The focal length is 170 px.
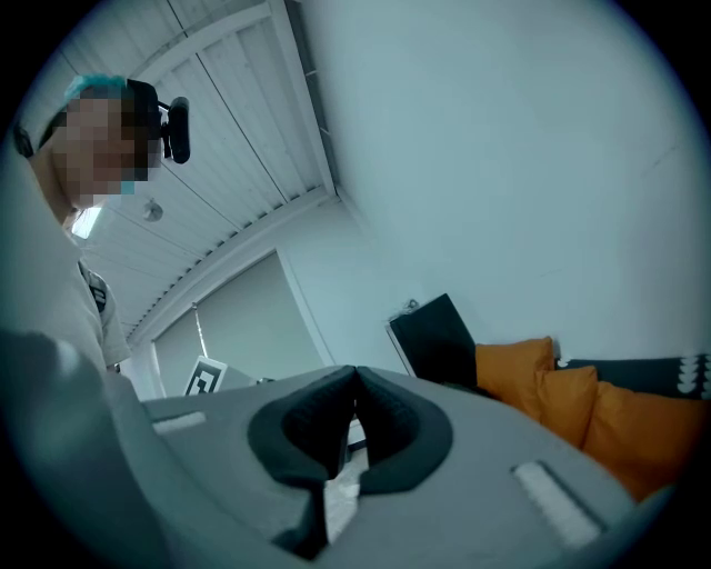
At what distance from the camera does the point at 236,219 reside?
2.01 meters

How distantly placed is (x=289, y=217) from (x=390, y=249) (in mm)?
1600

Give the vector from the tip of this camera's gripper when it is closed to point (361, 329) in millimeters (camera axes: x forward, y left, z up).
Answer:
(1803, -87, -474)

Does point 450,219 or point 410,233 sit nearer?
point 450,219

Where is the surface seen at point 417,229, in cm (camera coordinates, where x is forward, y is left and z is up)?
(107.4, -42.5, 37.3)

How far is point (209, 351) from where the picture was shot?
2.12m

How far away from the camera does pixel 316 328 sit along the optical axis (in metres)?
1.97

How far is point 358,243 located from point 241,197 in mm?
1667

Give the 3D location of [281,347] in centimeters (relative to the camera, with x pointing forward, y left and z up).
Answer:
(203.5, 96.4, -83.2)

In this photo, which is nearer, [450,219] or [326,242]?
[450,219]

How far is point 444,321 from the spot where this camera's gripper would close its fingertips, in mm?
1126

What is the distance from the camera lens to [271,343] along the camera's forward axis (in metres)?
2.06

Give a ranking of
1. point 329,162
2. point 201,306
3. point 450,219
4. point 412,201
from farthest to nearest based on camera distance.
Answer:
point 201,306 > point 329,162 > point 412,201 > point 450,219

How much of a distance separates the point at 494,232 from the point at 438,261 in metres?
0.50

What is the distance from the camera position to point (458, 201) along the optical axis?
61.9 cm

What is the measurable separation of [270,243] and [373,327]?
6.176 ft

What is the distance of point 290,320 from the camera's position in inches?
82.86

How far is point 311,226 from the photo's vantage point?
7.603 feet

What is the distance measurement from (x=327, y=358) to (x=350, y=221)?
1.82 metres

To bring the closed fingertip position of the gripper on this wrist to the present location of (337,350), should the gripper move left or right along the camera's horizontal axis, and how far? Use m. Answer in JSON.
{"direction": "left", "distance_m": 0.199}

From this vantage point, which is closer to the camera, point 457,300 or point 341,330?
point 457,300

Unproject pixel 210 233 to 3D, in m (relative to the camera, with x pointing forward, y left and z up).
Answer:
(1.934, 2.085, 0.729)

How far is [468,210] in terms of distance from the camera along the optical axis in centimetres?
59.2

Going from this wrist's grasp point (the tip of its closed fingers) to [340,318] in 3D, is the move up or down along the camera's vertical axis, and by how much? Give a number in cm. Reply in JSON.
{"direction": "down", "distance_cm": 35.5}

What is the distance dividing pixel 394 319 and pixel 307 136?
2.17 meters

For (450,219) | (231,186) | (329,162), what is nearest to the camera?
(450,219)

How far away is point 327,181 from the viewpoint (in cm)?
203.5
